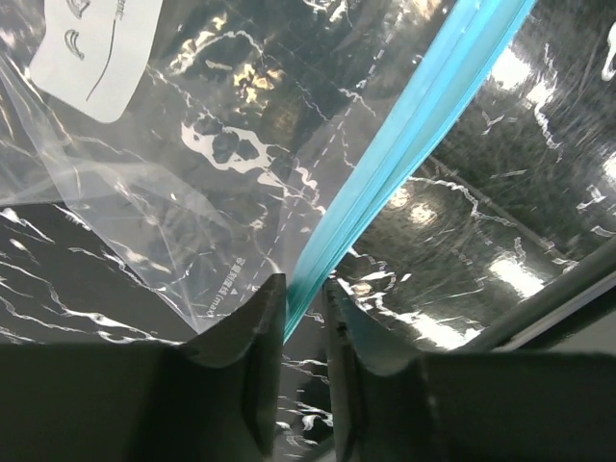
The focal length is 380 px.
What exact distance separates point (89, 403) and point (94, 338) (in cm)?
26.5

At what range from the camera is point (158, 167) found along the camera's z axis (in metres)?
0.184

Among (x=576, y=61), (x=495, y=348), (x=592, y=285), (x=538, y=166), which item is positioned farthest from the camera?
(x=495, y=348)

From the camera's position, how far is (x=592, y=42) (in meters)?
0.139

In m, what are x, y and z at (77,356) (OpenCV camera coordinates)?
(-0.025, 0.013, 0.040)

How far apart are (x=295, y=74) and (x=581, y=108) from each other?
11.8 cm

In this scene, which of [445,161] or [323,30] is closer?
[323,30]

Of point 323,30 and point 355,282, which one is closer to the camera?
point 323,30

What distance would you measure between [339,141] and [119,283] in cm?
16.1

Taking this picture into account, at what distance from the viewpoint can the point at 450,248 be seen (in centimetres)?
19.5

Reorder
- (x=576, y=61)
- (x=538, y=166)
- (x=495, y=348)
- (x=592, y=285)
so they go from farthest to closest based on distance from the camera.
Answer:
(x=495, y=348) → (x=592, y=285) → (x=538, y=166) → (x=576, y=61)

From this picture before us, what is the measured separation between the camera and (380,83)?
0.153 m

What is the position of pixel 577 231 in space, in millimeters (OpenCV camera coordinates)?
(132, -1, 183)

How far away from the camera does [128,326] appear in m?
0.252

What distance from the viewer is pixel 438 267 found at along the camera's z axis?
0.202 metres

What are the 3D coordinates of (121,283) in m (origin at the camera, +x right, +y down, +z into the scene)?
(-0.116, 0.030, 0.230)

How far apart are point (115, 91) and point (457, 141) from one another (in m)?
0.152

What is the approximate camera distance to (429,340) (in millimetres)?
234

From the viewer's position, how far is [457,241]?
0.192 m

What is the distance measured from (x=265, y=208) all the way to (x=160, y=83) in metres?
0.073

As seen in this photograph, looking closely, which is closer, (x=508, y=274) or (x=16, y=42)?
(x=16, y=42)

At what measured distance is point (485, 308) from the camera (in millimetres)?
216

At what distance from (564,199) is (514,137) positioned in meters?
0.043
